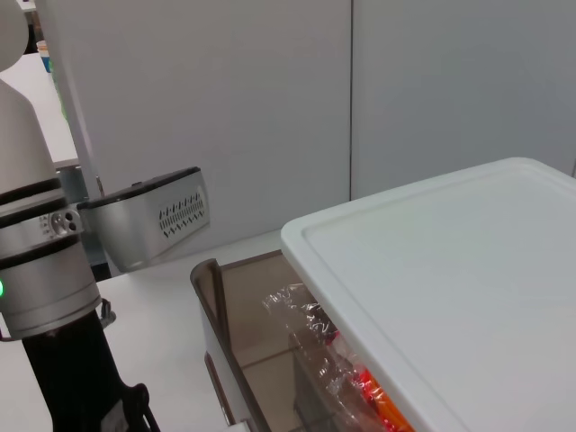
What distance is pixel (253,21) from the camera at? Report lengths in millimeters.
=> About 721 millimeters from the camera.
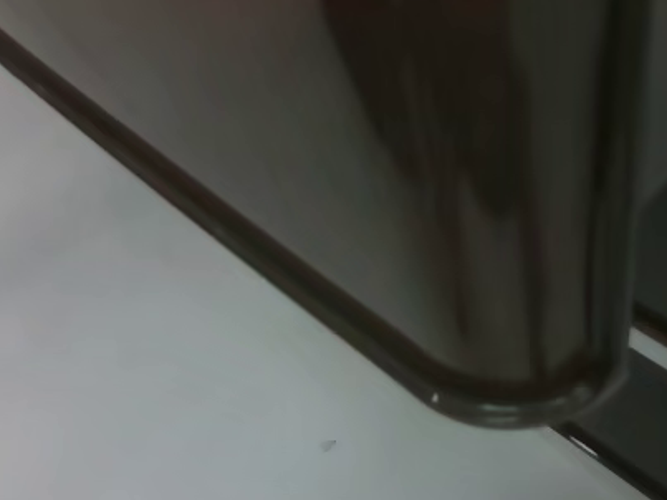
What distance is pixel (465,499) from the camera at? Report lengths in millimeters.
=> About 345 millimeters from the camera.
